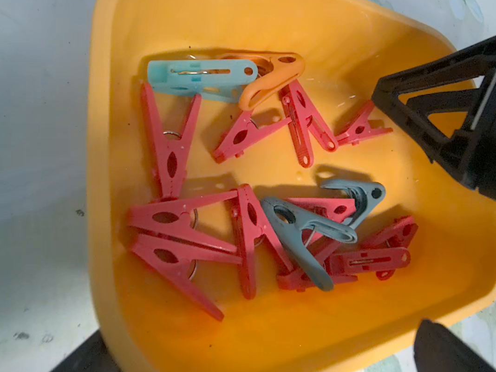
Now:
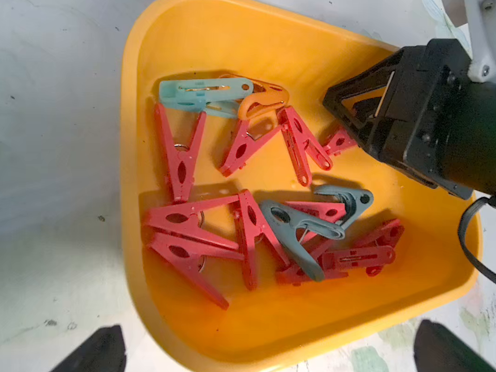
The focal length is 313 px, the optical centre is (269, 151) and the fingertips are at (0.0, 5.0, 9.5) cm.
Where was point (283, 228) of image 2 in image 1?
[287, 229]
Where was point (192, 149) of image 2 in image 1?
[184, 137]
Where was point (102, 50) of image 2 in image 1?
[76, 15]
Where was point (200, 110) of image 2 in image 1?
[194, 94]
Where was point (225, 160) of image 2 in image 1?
[220, 144]
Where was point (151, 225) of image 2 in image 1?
[134, 225]
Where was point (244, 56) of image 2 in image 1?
[245, 27]
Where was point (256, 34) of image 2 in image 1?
out of view
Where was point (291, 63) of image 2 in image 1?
[300, 37]
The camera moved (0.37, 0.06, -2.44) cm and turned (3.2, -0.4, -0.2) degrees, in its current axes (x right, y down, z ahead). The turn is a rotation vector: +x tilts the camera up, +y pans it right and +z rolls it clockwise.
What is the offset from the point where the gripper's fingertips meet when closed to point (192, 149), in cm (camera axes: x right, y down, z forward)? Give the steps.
Match in image 1: (184, 137)
Lens distortion: small
Corrected for the turn = (184, 137) rotated by (-3.2, 0.4, 0.2) degrees = (186, 154)
Disparity in x = 186 - 192 = -6 px, too small to triangulate
Depth by eye: about 19.0 cm
Right of the camera = (x - centre x) * depth / focal length = (192 - 269) * 19.0 / 313 = -4.7 cm
Down from the camera = (y - centre y) * depth / focal length = (149 - 151) * 19.0 / 313 = -0.1 cm
Offset = (right, down, depth) - fingertips = (-4.7, -0.1, 19.0) - (0.0, 5.0, 9.5) = (-4.7, -5.1, 9.5) cm
Between the fingers? no
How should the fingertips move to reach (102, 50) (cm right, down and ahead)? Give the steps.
Match in image 1: (76, 15)
Lens distortion: small
Corrected for the turn = (76, 15) rotated by (-3.2, 0.4, 0.2) degrees = (84, 35)
Disparity in x = 84 - 102 = -18 px
Pixels from centre = 84 - 269 = -185 px
Depth = (focal length * move right - pixels from centre * move ahead) / disparity = (313 * 0.37 - (-185) * (-2.44)) / (-18) = (115.81 - 451.4) / (-18) = -335.59 / (-18) = 18.6 cm
Right of the camera: about -9.9 cm
Down from the camera: about -5.6 cm
Offset = (right, down, depth) - fingertips = (-9.9, -5.6, 18.6) - (0.0, 5.0, 9.5) = (-9.9, -10.6, 9.1) cm
Between the fingers? no
